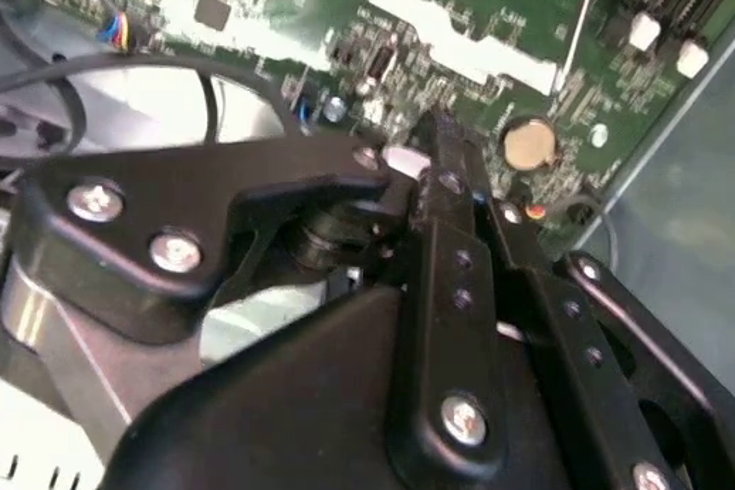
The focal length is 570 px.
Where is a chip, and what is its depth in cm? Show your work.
Position in the image: (212, 12)
Edges: (196, 5), (227, 19)
Size in pixels = √((227 - 196)² + (19 - 5)²) = 34 px
Actual size ≈ 1.1 cm
Distance = focal length · actual size / size in pixels = 570 · 1.1 / 34 = 18.4 cm
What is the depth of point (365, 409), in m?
0.065
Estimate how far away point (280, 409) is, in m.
0.060
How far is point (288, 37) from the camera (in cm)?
19.7
